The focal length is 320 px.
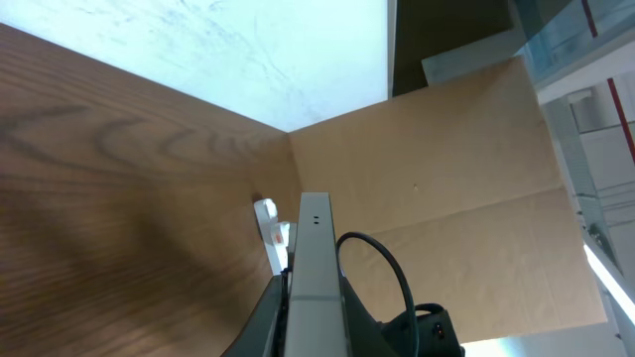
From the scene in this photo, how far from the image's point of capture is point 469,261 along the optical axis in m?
1.006

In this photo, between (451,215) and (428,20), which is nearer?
(428,20)

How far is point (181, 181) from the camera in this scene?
0.474 meters

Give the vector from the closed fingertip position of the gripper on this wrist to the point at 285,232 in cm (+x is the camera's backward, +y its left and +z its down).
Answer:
(-58.8, 7.3, 7.9)

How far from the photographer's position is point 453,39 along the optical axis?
93.7 cm

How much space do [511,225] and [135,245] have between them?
1.003 m

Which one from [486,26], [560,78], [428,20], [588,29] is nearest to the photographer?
[428,20]

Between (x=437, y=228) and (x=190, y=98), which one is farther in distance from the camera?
(x=437, y=228)

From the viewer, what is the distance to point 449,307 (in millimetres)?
1017

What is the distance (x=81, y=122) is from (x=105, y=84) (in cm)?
7.1

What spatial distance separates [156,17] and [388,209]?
87.0 centimetres

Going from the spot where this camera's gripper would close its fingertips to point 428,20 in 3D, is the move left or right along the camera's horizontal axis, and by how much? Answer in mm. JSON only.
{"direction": "right", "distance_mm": 264}

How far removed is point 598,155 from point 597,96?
21.27 inches

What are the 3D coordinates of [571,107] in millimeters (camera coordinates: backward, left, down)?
(-3039, -2390, -684)

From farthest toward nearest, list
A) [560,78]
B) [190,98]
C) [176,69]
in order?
1. [560,78]
2. [190,98]
3. [176,69]

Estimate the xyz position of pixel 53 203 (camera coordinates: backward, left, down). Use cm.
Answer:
(-28.6, 23.9, 2.2)

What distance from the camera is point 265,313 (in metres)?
0.071

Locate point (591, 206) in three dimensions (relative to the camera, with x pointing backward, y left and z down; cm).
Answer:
(-308.1, -262.5, 26.6)

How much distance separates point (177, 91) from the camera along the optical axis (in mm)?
532

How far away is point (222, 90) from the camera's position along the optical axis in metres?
0.579

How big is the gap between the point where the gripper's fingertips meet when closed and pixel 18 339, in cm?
27.5

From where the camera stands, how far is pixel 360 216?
1081 millimetres

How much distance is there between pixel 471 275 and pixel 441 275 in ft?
0.301

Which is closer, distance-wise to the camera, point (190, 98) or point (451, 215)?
point (190, 98)

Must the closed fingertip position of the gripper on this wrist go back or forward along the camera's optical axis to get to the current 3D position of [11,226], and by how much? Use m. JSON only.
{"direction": "forward", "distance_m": 0.155}

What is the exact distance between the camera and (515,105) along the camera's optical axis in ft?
3.143

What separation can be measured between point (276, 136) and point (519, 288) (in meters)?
0.878
